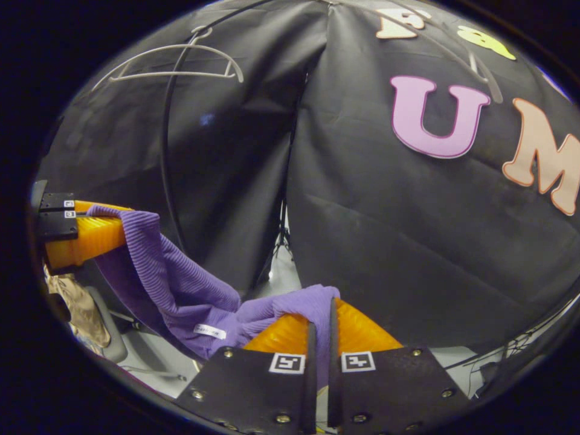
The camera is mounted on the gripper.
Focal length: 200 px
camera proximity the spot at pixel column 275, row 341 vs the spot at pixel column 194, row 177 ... The spot at pixel column 275, row 341.
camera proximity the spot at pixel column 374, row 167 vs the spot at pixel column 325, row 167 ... The spot at pixel column 374, row 167.
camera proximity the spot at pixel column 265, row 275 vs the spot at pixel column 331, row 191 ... The spot at pixel column 331, row 191.
